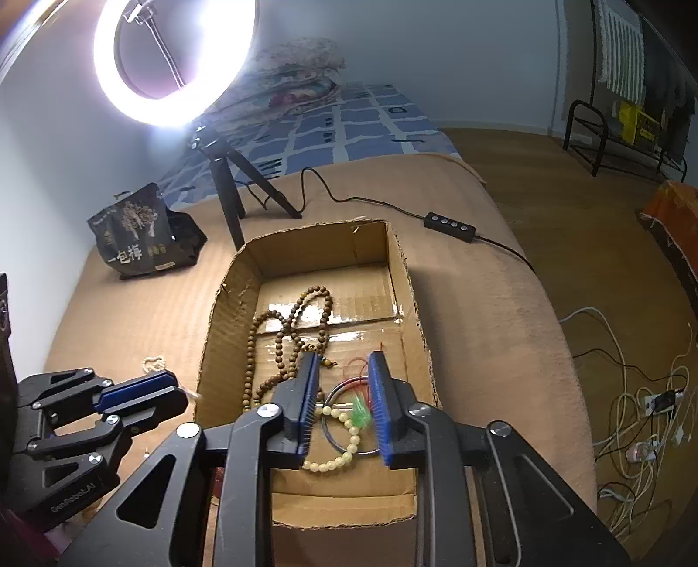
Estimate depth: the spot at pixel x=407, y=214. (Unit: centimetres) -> It's roughly 36.4 centimetres from the lens.
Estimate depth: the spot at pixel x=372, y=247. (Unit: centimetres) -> It's roughly 28.9 centimetres from the lens.
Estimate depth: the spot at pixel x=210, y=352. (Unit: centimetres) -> It's roughly 21.2 centimetres from the lens.
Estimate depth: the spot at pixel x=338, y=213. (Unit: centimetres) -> It's roughly 39.3 centimetres from the lens.
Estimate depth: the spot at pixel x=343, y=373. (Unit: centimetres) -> It's roughly 23.6 centimetres from the lens.
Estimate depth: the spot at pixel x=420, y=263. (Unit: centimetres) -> It's roughly 30.4 centimetres from the lens.
